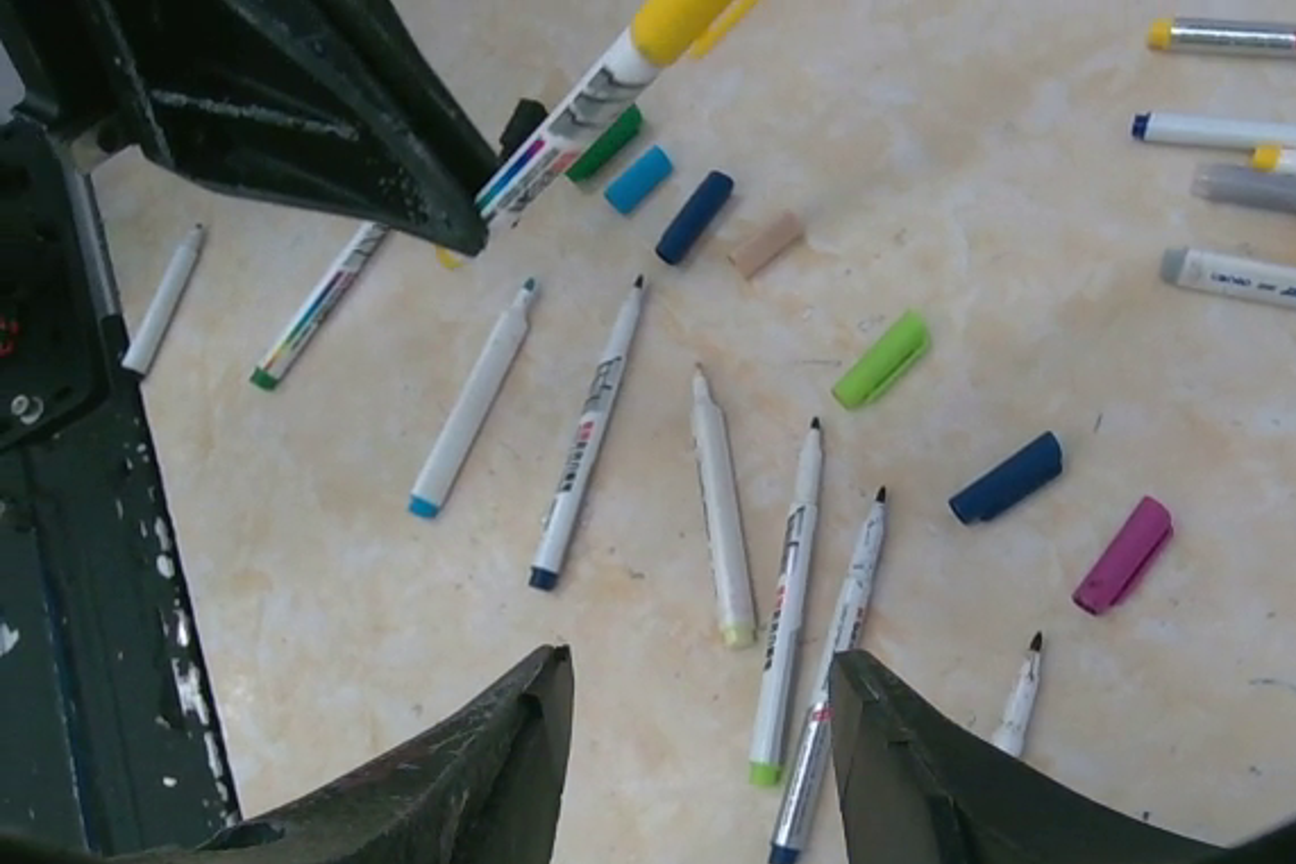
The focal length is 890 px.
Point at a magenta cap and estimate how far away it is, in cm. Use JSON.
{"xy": [1147, 529], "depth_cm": 28.9}
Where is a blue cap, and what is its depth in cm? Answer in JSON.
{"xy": [1036, 461], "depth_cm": 30.2}
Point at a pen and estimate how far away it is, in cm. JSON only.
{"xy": [813, 749], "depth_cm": 29.7}
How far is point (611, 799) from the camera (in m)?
0.32
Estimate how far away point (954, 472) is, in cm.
31.8
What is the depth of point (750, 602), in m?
0.32
